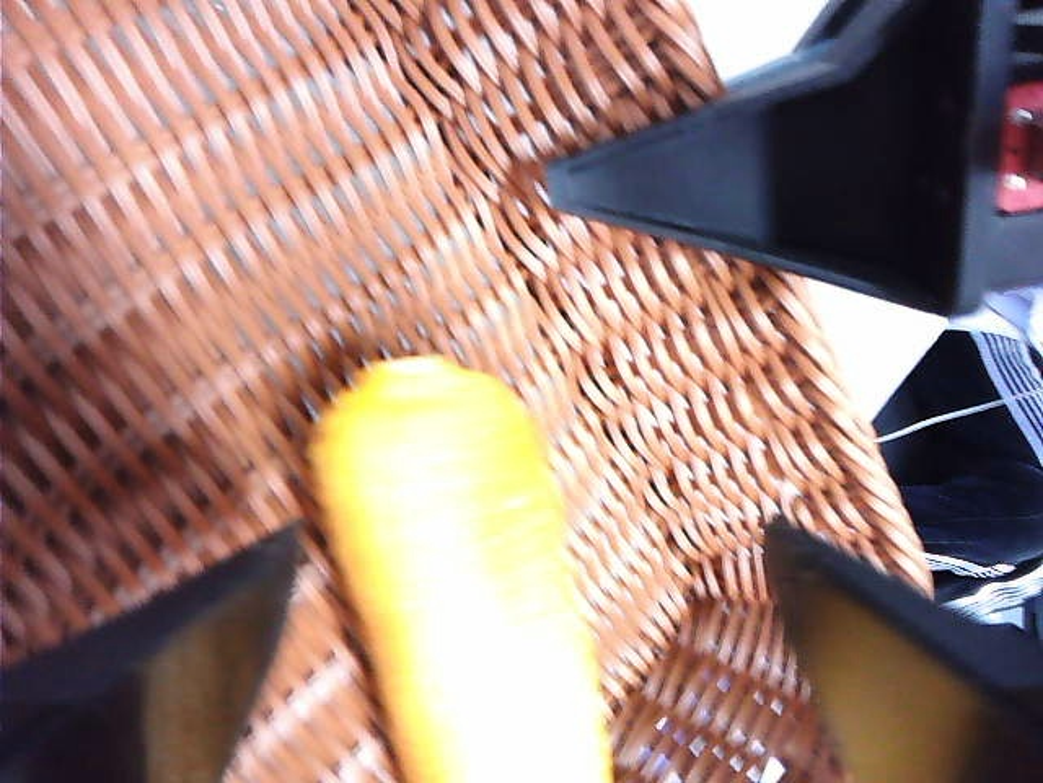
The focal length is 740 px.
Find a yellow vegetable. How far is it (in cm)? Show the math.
Location: (440, 496)
Opposite edges: (355, 602), (566, 557)
Size in the image = √((566 − 355)² + (602 − 557)²) = 216 px
True size ≈ 5.6 cm
Depth = focal length × true size ÷ size in the image = 740 × 5.6 ÷ 216 = 19.2 cm
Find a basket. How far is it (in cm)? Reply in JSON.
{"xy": [269, 196], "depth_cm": 18.4}
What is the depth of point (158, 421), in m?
0.175
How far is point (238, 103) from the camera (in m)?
0.181
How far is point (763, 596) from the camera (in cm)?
23.5
